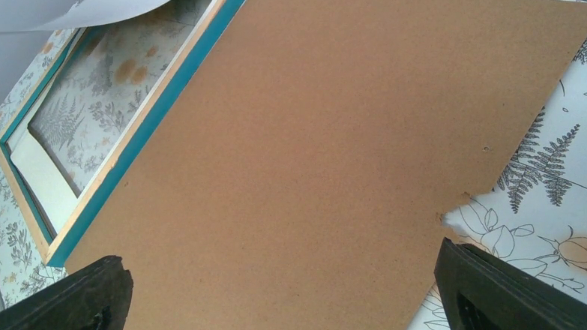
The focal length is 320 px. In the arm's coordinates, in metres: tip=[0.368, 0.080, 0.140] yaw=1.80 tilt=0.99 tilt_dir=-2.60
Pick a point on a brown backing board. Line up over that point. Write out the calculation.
Brown backing board: pixel (348, 118)
Where the gripper would land: (372, 299)
Gap right in the image ≈ -0.001 m
Gap up in the image ≈ 0.129 m
Image right, in the arm's axes = (cos(yaw), sin(yaw)) = (cos(1.80), sin(1.80)) = (-0.227, 0.974)
Image up, in the arm's axes = (-sin(yaw), cos(yaw)) = (-0.974, -0.227)
Move = gap right * image right + gap up * image up = -0.001 * (-0.227, 0.974) + 0.129 * (-0.974, -0.227) = (-0.125, -0.030) m
New position = tip + move = (0.368, 0.080) + (-0.125, -0.030) = (0.243, 0.050) m
Length of the move = sqrt((-0.125)^2 + (-0.030)^2) = 0.129 m
Lined up before the move (within 0.02 m)? 0.129 >= 0.02, so no
